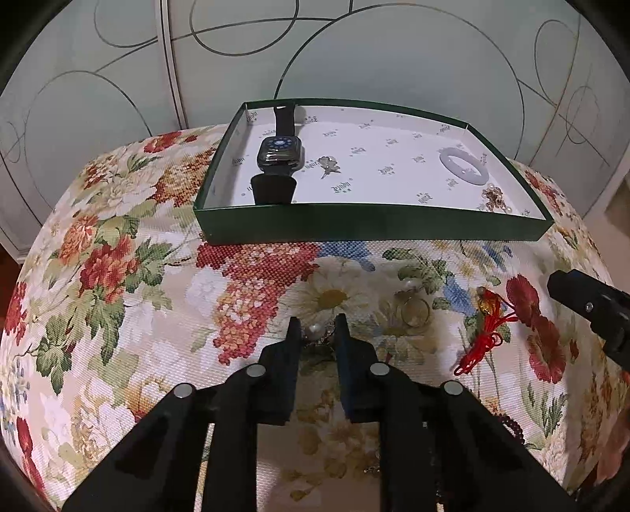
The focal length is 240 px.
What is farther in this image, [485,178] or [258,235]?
[485,178]

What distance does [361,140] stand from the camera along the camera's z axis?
0.255m

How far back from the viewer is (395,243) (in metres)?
0.169

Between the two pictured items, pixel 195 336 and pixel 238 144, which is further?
pixel 238 144

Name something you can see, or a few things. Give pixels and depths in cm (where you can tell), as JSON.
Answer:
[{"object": "green tray", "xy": [370, 229], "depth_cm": 15.7}, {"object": "red-cord charm", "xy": [488, 327]}, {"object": "gold pearl chain", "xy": [494, 197]}, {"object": "pearl ring", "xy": [414, 309]}, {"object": "black smartwatch", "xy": [280, 152], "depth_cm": 19.6}, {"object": "pale jade bangle", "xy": [465, 166]}]

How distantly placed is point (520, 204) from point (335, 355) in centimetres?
27.7

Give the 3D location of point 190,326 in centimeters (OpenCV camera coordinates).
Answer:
(-7.5, 3.7, 12.5)

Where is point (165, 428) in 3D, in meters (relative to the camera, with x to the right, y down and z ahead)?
(-0.046, 0.049, 0.048)

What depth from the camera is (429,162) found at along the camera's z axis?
24.1cm

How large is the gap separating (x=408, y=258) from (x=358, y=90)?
0.283 m

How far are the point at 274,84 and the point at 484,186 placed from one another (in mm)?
315

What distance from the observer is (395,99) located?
29.6 centimetres

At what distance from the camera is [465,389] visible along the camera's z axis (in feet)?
0.200

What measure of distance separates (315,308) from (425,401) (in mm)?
85

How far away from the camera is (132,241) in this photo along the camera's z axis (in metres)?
0.157

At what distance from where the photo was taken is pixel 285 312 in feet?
0.443

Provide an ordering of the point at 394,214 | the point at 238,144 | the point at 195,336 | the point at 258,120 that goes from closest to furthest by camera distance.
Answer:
the point at 195,336
the point at 394,214
the point at 238,144
the point at 258,120

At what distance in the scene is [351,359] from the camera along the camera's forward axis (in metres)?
0.085
